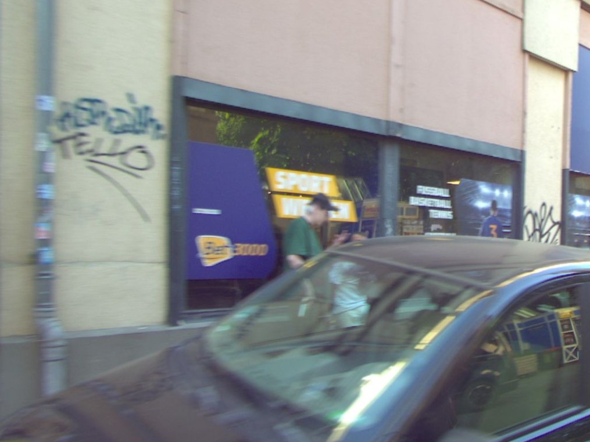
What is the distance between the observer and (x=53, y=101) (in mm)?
4415

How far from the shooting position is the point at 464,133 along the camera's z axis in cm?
670

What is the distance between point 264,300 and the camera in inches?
101

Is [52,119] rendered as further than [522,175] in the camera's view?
No

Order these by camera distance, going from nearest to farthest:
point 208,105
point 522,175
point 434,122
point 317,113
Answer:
point 208,105 → point 317,113 → point 434,122 → point 522,175

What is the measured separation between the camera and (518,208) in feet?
24.2

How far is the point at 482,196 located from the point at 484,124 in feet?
2.83

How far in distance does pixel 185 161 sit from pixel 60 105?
3.16 feet

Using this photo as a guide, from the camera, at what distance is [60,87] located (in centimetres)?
450

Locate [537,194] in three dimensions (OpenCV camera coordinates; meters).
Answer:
(3.38, -0.36, 7.67)

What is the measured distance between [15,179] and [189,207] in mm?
1219

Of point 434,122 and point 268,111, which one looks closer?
point 268,111

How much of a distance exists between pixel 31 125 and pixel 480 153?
4.87 metres

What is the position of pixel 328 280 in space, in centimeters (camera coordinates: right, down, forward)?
(15, 24, 246)

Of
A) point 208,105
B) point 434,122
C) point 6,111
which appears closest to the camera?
point 6,111

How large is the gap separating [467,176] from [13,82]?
5857mm

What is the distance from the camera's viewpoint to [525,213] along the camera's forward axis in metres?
7.38

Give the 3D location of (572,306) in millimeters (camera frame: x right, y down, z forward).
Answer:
(1570, 467, 3064)

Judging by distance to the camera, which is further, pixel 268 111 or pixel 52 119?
pixel 268 111

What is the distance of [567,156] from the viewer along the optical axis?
26.2ft

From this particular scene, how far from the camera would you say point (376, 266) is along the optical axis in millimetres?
2461

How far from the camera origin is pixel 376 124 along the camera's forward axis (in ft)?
19.5

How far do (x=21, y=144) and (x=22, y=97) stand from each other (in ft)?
1.02
